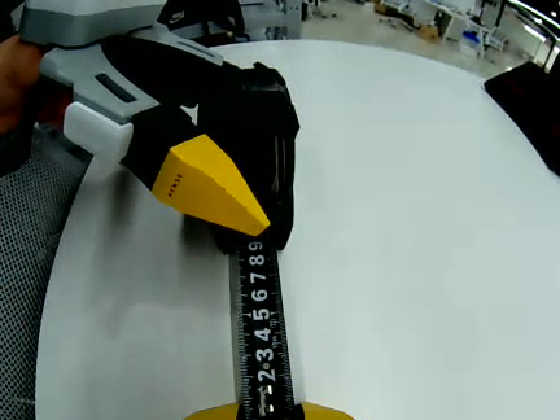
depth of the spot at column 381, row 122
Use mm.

252

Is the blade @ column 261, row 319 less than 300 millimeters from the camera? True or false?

True.

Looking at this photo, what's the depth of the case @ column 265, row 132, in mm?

129

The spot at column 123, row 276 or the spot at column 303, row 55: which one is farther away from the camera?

spot at column 303, row 55

